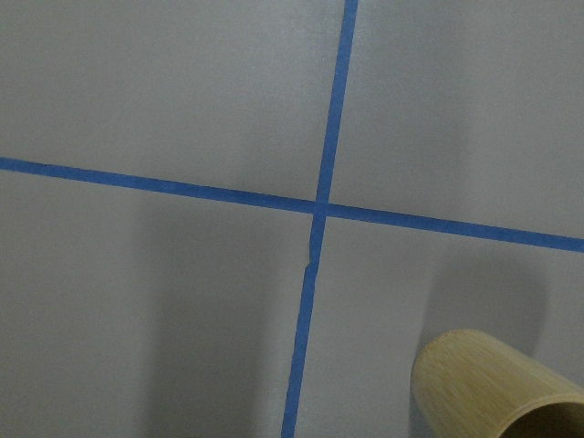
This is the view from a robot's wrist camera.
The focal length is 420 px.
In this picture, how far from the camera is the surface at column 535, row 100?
320 millimeters
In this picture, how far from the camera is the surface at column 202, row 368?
329 millimeters
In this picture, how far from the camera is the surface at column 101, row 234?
334 millimeters
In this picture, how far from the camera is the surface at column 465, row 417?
219 millimeters
